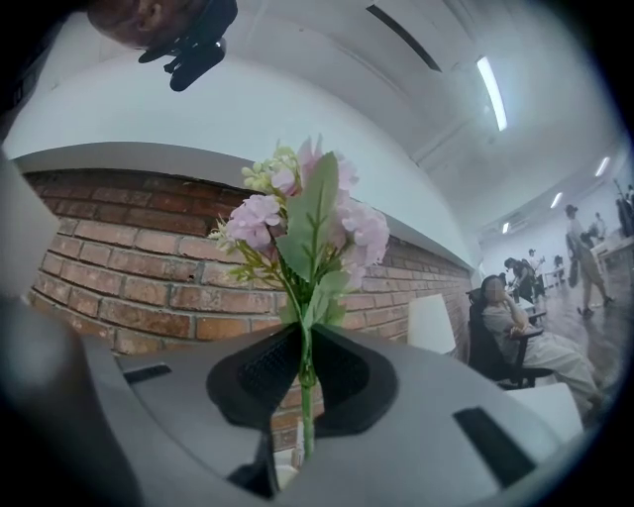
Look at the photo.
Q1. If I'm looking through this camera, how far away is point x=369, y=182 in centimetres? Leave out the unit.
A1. 51.3

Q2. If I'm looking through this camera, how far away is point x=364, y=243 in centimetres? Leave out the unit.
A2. 9.6

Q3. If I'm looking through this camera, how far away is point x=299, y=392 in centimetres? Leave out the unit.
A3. 28.3

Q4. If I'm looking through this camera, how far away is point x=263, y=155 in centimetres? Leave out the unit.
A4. 30.9

